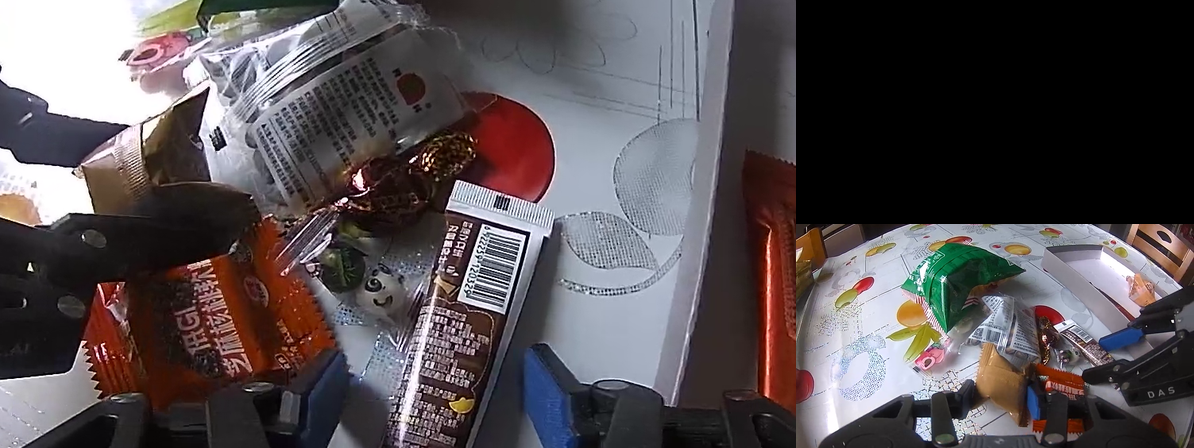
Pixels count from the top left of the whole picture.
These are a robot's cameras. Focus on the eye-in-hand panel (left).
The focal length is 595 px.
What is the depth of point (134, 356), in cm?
15.6
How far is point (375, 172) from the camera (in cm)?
19.2
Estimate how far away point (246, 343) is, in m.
0.16
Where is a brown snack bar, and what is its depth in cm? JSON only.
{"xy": [453, 357], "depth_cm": 15.8}
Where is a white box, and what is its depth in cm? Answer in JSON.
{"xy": [710, 183], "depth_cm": 15.6}
